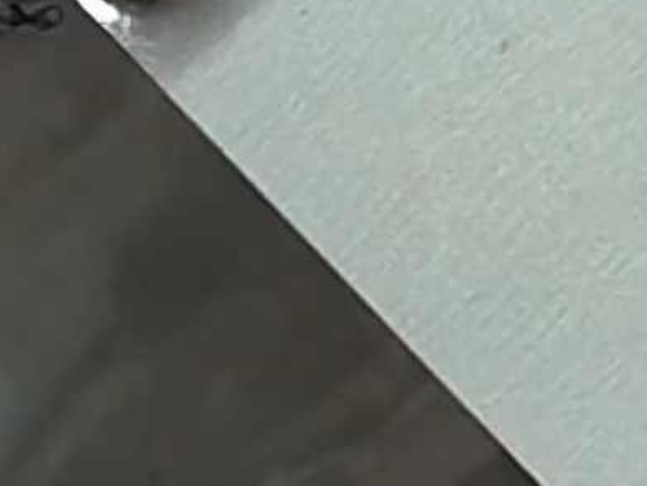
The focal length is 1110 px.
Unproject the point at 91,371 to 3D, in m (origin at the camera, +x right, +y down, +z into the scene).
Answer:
(-0.239, 0.132, 1.179)

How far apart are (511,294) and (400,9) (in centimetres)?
10.9

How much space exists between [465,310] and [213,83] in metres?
0.121

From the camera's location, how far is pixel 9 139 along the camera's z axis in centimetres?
121.4

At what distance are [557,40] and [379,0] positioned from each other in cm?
6.5

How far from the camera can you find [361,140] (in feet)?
1.287

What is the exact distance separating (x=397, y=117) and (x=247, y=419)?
795 mm

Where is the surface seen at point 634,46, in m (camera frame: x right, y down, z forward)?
(0.109, -0.069, 0.379)

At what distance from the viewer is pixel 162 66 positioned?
40.2 cm

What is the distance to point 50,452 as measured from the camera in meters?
1.180

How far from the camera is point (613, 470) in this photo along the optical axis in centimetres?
38.0

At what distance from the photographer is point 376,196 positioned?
15.38 inches

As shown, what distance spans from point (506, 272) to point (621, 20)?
3.85 inches

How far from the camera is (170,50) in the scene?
0.402m

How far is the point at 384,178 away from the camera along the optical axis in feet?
1.282

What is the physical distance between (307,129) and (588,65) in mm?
102

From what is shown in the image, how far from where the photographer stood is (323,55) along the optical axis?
39.5 centimetres

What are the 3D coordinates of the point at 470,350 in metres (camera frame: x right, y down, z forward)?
(0.051, 0.037, 0.385)
